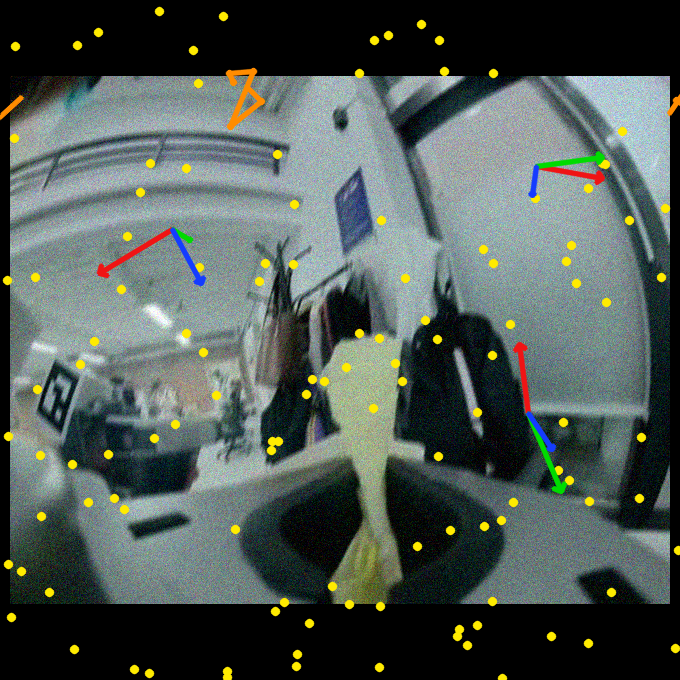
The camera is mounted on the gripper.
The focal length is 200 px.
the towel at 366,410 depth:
81 mm
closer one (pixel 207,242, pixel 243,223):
pixel 243,223
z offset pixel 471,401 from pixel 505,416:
86 mm
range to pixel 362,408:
82 mm
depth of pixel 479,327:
491 mm
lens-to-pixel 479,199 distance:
799 mm
